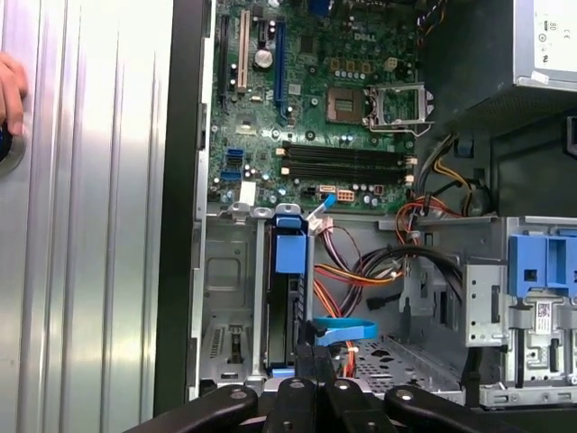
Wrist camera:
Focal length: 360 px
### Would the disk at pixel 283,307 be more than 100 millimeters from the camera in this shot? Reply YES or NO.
YES

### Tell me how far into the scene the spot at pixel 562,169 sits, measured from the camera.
Approx. 341 millimeters

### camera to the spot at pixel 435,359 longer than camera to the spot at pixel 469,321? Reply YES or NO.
YES

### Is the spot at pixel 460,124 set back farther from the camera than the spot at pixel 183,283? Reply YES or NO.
YES

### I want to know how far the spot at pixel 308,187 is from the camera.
Approx. 386 millimeters

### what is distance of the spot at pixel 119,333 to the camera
Approx. 379 millimeters

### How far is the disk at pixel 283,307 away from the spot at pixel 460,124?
Approx. 279 millimeters

